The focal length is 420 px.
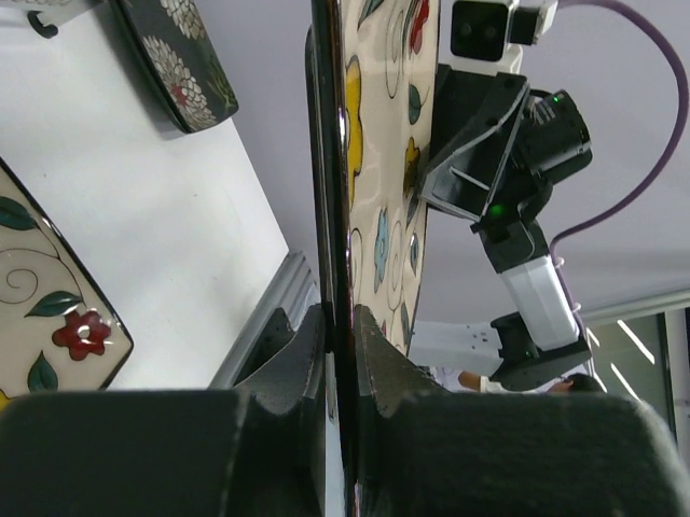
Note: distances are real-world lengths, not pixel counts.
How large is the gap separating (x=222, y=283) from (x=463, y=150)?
396mm

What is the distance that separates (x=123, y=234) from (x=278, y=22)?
49.4cm

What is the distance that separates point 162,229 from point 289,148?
38.4 cm

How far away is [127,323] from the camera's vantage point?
385 mm

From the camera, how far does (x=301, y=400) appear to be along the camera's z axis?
0.225ft

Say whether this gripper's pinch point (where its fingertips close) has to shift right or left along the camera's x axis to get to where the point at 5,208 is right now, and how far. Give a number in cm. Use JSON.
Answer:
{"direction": "left", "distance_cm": 23.4}

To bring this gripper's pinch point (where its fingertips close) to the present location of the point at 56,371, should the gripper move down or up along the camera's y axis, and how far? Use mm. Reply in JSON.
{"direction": "down", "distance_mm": 58}

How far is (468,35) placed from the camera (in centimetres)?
30.8

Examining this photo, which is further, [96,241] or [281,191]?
[281,191]

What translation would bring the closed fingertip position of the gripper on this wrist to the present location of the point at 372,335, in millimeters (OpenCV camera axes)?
(8, 1, -41)

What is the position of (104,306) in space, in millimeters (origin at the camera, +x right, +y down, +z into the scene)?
(-199, 34, 342)

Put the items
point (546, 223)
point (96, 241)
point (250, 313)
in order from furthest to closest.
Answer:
point (546, 223), point (250, 313), point (96, 241)

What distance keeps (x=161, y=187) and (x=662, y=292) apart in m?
0.914

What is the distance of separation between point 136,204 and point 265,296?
27.9 cm

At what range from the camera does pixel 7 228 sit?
28.7cm

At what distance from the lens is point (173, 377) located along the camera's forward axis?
0.425 m

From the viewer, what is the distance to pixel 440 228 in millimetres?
815

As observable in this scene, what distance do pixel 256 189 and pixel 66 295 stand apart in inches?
18.22

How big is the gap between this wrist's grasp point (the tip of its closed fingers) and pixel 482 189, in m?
0.182

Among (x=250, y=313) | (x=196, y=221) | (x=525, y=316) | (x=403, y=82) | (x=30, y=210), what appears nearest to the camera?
(x=403, y=82)

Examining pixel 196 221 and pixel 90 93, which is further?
pixel 196 221

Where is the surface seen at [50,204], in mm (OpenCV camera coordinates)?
(-242, -50, 341)

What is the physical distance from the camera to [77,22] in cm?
42.4

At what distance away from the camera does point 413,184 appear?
10.16 inches

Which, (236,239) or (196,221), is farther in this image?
(236,239)

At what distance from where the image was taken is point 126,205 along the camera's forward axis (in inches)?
16.74

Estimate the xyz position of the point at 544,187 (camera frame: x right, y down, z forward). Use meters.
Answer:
(0.182, -0.071, 0.387)
